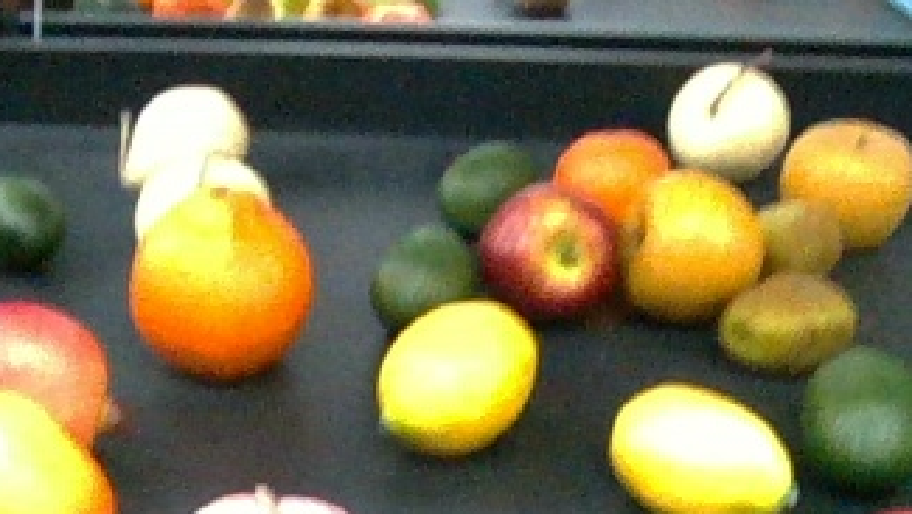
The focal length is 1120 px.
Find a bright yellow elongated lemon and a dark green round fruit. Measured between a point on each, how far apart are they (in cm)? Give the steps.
Bright yellow elongated lemon: pixel (702, 459), depth ≈ 48.0 cm
Dark green round fruit: pixel (868, 417), depth ≈ 50.4 cm
Gap in the image plane ≈ 8.4 cm
Depth gap = 50.4 - 48.0 = 2.4 cm
Total distance = √(gap in the image plane² + depth gap²) = √(8.4² + 2.4²) = 8.7 cm
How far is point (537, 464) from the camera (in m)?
0.537
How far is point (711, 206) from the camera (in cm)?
65.5
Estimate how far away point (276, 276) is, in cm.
58.4
